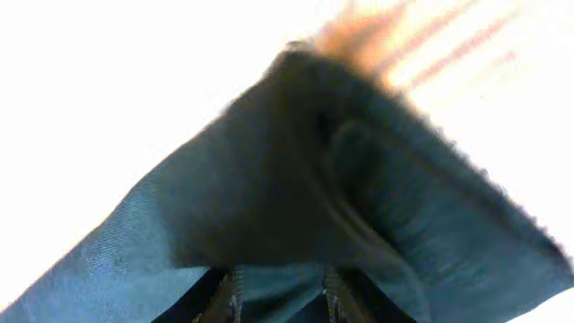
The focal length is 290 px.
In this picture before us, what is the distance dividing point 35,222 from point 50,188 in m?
0.020

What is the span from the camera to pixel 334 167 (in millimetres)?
92

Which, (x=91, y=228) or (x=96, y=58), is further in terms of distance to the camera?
(x=91, y=228)

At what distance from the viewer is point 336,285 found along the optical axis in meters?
0.083

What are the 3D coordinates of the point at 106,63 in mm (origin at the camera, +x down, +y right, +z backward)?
(-29, -54, -87)

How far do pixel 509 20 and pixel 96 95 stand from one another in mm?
117

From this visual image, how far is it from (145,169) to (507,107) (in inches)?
4.35

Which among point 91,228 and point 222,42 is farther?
point 91,228

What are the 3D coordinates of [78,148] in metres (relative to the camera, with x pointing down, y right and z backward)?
(-0.004, -0.071, -0.099)

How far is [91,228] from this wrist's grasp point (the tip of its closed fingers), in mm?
77

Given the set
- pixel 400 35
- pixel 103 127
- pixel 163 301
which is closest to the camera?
pixel 400 35

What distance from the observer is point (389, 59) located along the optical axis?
77 mm

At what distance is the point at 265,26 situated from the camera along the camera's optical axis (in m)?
0.078

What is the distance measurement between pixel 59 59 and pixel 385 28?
9.6 cm

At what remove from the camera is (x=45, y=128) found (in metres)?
0.098

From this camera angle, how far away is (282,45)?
0.079 m

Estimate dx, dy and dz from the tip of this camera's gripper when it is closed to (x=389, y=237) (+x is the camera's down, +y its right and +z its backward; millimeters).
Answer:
(-9, 36, -3)

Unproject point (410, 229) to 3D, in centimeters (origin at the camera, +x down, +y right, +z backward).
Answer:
(2.3, 4.1, -9.6)

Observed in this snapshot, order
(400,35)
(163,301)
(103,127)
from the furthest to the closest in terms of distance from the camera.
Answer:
(163,301)
(103,127)
(400,35)

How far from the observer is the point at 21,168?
105mm

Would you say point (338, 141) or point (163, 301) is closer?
point (338, 141)

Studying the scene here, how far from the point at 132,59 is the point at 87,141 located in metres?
0.034

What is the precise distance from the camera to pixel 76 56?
87mm

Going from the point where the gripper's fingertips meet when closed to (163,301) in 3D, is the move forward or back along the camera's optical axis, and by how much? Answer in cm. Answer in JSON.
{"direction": "forward", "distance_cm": 2.5}

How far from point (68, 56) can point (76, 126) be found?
0.023m

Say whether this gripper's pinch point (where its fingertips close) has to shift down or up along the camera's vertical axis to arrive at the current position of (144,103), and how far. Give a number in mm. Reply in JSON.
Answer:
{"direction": "up", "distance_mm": 52}

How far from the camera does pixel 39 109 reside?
96 millimetres
